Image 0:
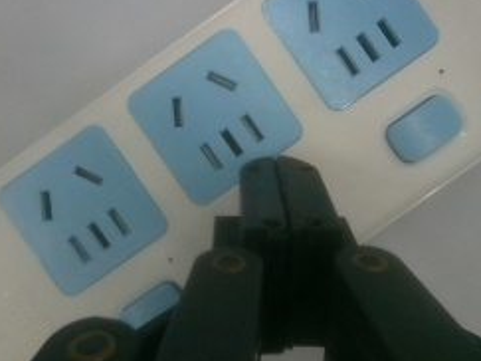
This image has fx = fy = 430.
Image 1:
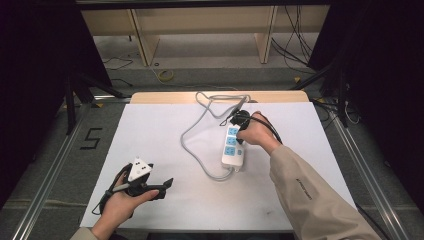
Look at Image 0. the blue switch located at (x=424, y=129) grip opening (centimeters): 1.2
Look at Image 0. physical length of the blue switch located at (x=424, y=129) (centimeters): 1.9
